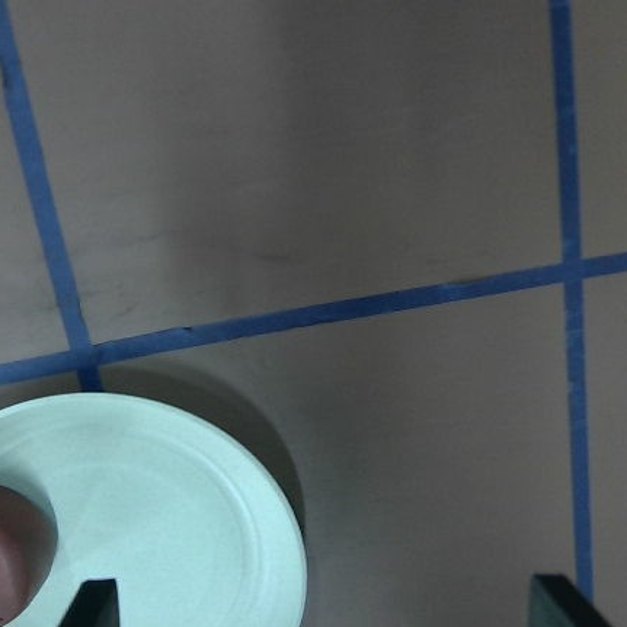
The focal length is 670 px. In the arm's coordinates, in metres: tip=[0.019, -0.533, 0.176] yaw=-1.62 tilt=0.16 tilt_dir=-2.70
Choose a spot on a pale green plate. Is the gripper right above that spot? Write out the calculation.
Pale green plate: at (165, 508)
Going straight down, the gripper lands at: (264, 381)
Offset right in the picture ≈ -0.051 m
Offset up in the picture ≈ -0.064 m
Picture right, in the arm's axes = (cos(yaw), sin(yaw)) = (cos(-1.62), sin(-1.62)) = (-0.049, -0.999)
Picture up, in the arm's axes = (-sin(yaw), cos(yaw)) = (0.999, -0.049)
Move = offset right × picture right + offset up × picture up = -0.051 × (-0.049, -0.999) + (-0.064) × (0.999, -0.049) = (-0.061, 0.054) m
Goal = tip + move = (0.019, -0.533) + (-0.061, 0.054) = (-0.042, -0.479) m
Length of the move = √((-0.061)² + 0.054²) = 0.081 m
Lined up (within 0.02 m)? 0.081 ≥ 0.02, so no
